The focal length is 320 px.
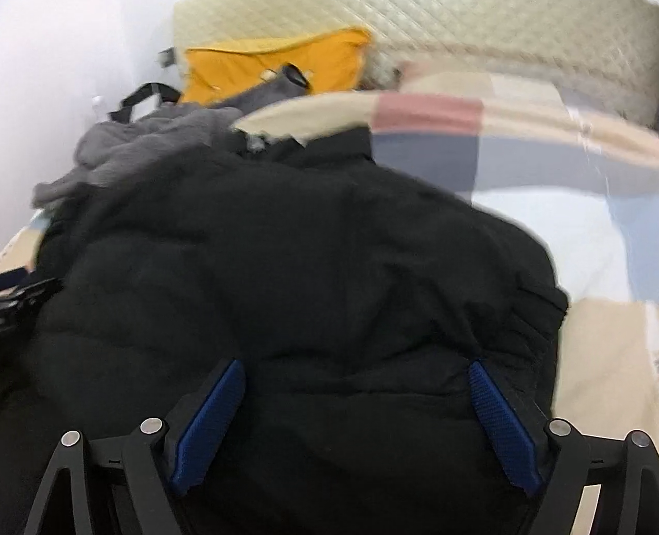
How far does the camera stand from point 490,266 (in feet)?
0.418

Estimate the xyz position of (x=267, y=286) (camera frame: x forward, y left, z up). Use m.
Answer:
(0.124, 0.025, -0.007)

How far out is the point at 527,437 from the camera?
6.0cm

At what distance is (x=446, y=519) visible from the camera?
7.6cm

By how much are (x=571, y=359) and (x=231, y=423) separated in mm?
220

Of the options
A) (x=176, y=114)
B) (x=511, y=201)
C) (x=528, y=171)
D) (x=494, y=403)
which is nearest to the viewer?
(x=494, y=403)

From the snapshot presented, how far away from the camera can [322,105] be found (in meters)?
0.509

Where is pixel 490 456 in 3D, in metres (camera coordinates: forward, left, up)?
(0.084, -0.054, -0.065)

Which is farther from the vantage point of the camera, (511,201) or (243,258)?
(511,201)

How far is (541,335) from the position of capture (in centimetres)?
11.9

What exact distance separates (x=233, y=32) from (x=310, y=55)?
0.392 m

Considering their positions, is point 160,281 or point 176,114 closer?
point 160,281

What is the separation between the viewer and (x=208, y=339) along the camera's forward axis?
12.0 cm

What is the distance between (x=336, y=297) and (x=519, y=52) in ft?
3.056

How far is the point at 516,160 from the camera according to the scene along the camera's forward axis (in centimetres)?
35.7

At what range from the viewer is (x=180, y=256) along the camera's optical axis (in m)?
0.135

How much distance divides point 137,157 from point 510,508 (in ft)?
1.808

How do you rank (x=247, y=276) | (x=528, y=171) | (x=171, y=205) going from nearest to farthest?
(x=247, y=276) → (x=171, y=205) → (x=528, y=171)

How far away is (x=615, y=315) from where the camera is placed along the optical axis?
181 millimetres

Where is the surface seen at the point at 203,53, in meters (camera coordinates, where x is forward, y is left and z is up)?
(0.812, 0.429, 0.702)

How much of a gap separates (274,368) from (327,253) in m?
0.050

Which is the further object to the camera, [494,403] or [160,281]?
[160,281]

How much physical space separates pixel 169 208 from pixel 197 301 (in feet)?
0.194
